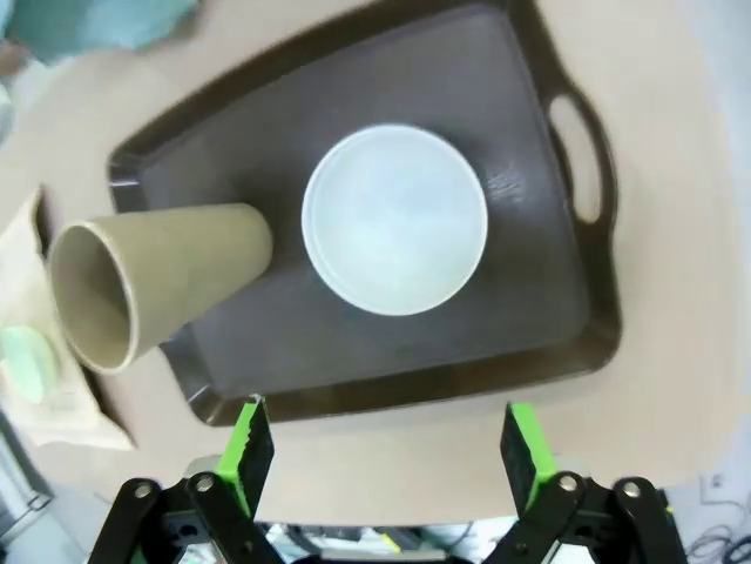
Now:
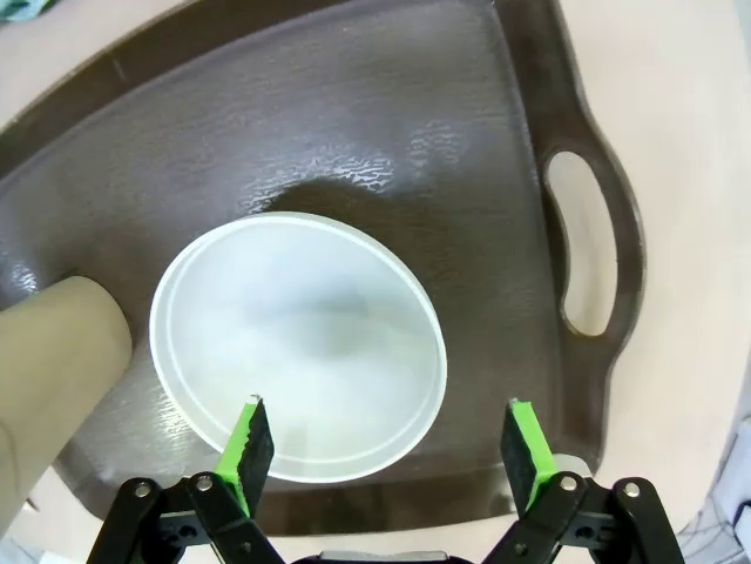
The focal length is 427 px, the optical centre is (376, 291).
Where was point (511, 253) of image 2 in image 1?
[533, 169]
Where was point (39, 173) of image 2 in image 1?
[209, 132]
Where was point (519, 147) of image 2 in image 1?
[531, 101]
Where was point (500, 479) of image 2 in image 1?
[545, 357]
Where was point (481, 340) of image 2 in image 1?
[520, 232]
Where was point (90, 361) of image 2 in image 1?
[247, 244]
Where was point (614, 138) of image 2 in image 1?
[595, 91]
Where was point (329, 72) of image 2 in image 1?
[412, 63]
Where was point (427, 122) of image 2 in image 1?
[473, 89]
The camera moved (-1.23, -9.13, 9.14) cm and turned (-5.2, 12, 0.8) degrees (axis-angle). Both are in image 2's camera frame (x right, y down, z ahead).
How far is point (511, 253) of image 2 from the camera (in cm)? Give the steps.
In image 1: (533, 169)
Lens distortion: too large to triangulate
Estimated depth ≈ 18.5 cm
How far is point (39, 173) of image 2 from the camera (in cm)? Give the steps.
In image 1: (209, 132)
Lens distortion: too large to triangulate
Estimated depth ≈ 18.4 cm
